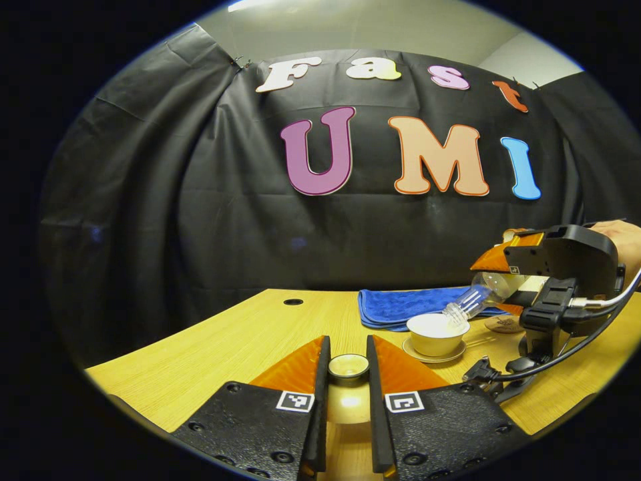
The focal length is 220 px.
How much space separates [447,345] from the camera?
0.20 m

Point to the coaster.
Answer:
[503,325]

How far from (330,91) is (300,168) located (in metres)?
0.39

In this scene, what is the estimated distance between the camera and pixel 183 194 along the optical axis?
56.6 cm

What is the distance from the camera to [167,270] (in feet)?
1.76

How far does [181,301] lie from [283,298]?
1.169 feet

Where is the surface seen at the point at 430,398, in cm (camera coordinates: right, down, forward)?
(3.9, 7.0, 5.2)

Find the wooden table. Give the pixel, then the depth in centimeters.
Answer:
[237,341], 30.1 centimeters

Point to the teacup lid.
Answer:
(348, 367)

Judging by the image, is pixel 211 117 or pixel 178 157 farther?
pixel 211 117

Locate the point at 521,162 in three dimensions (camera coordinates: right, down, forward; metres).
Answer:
(0.746, -0.354, 0.483)

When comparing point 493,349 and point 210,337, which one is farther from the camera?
point 210,337

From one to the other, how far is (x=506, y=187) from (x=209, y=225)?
1.02 metres

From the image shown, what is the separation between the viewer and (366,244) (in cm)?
63.6

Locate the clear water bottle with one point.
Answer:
[481, 297]

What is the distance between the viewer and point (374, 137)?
0.60 metres

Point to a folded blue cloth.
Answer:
[406, 304]

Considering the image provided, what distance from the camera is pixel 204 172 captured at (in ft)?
2.00

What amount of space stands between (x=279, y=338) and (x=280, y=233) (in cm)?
42.1

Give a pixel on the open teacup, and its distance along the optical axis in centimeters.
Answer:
(437, 331), 22.0 centimeters

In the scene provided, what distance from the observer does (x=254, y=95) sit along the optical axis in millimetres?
672

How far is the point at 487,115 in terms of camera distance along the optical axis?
505 mm

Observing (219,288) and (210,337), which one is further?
(219,288)
